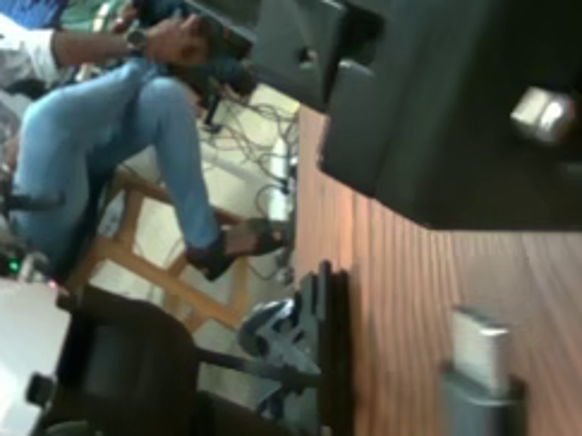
### So how much further back is the surface at (279, 200) than the surface at (159, 276), then?
A: 0.56 metres B: 1.17 metres C: 5.11 metres D: 2.45 metres
A

### Please tell me the depth of the surface at (355, 391) as seen from the camera.
A: 0.21 metres B: 0.10 metres C: 0.05 metres D: 0.44 metres
D

### From the camera's point of view, how much farther is the surface at (314, 180) than the surface at (508, 15)?
A: 0.54 metres B: 0.33 metres
A

### Judging from the image, how far is the surface at (508, 15) from the surface at (355, 391)?
A: 0.37 metres B: 0.20 metres
A

